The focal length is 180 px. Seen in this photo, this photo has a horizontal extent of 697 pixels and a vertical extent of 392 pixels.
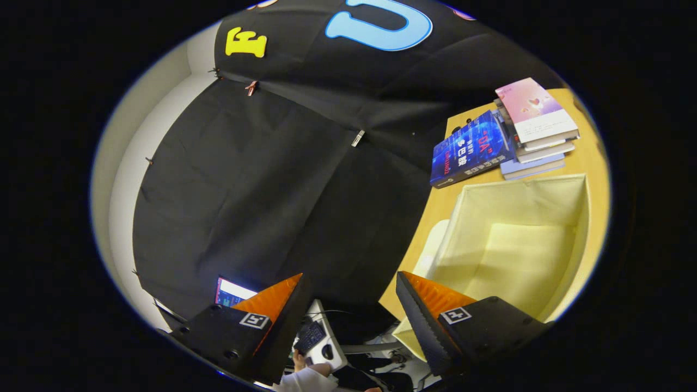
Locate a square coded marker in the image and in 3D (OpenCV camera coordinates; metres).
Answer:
(456, 314), at (0.049, 0.063, 0.060)

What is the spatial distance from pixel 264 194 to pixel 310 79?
69.8cm

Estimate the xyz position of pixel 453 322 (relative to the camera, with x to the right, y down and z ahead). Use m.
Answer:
(0.046, 0.063, 0.054)

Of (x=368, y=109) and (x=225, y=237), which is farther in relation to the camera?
(x=368, y=109)

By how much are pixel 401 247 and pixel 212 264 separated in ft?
3.28

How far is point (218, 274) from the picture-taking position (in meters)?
0.62

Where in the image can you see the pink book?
(536, 109)

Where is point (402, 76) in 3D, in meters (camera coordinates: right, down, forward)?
(0.187, -0.571, 0.514)

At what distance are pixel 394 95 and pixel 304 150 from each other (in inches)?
20.79

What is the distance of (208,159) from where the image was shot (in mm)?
651

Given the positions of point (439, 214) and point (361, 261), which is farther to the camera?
point (361, 261)

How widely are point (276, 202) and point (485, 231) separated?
30.79 inches

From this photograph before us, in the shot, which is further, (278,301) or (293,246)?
(293,246)

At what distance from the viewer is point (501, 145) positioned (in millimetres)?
275

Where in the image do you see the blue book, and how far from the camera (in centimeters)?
(471, 149), 37.9 centimeters

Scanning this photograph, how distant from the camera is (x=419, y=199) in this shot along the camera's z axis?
0.98 metres

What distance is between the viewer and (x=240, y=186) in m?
0.71

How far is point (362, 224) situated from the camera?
0.88 m

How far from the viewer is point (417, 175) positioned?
3.246 ft

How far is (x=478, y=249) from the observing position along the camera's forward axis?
259 millimetres
